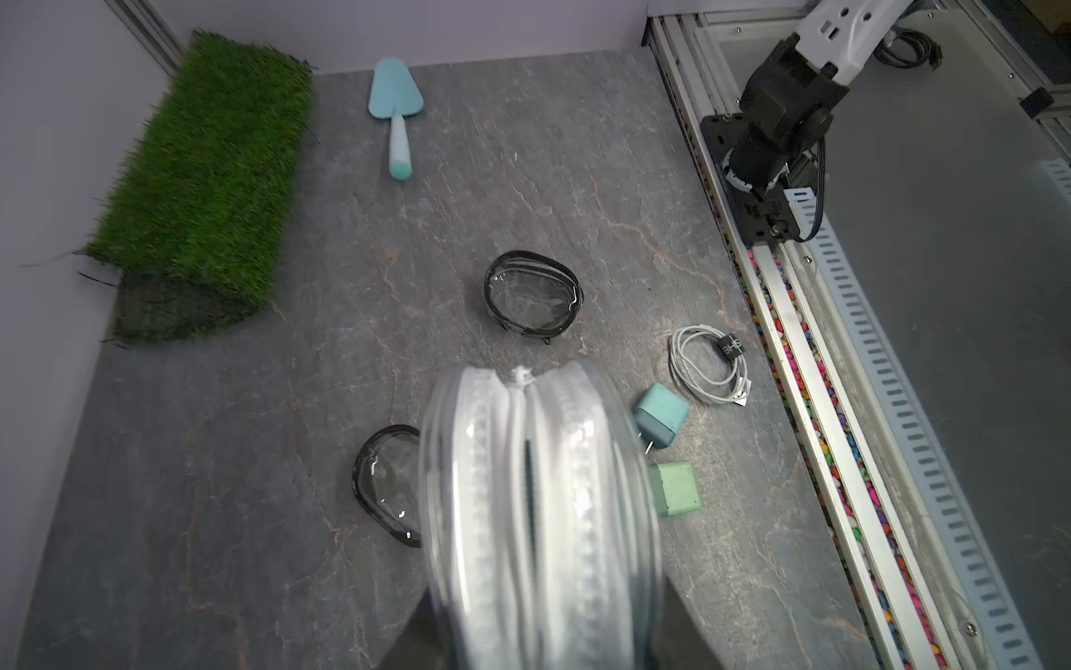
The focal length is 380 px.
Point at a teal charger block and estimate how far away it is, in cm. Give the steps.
Position in the image: (660, 412)
Edges: (639, 402), (679, 429)
Size in pixels = sqrt((679 - 639)**2 + (429 - 402)**2) = 48 px
True size ~ 4.3 cm
Depth = focal length * true size / size in pixels = 380 * 4.3 / 48 = 34.0 cm
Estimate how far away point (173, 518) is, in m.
0.342
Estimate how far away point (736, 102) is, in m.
0.532
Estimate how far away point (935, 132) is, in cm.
53.3
